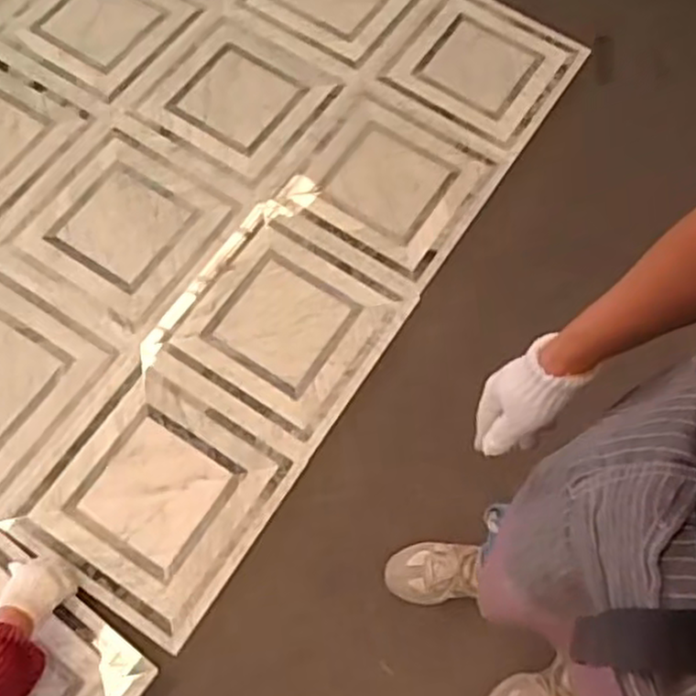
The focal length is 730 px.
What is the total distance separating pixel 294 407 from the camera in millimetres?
1378

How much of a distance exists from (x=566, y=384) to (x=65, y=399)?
3.491 ft

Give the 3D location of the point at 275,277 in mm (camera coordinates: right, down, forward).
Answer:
(-144, -139, 1444)

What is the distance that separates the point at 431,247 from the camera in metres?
1.481

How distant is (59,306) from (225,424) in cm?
40.3

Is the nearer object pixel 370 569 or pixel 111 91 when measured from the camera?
pixel 370 569

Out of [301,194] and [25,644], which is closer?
[25,644]

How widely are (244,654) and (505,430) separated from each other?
0.799 meters

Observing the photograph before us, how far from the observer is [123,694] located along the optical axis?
1172 mm

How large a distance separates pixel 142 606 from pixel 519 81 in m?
1.311

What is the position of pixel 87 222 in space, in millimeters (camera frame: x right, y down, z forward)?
(-532, -256, 1498)

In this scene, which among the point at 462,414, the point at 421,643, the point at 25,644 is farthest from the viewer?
the point at 462,414

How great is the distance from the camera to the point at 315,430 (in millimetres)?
1363

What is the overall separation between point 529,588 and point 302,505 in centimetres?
69.5

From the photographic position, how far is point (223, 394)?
4.515ft

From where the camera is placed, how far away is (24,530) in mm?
1277

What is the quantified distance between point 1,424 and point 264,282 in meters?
0.552

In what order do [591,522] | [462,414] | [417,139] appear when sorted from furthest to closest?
[417,139] → [462,414] → [591,522]

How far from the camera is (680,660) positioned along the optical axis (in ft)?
1.242

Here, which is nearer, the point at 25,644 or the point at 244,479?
the point at 25,644

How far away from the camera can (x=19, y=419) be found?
1.364 meters

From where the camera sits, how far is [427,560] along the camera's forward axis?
1236 millimetres

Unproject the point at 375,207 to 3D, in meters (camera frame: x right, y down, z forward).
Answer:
(0.056, -0.291, 1.504)
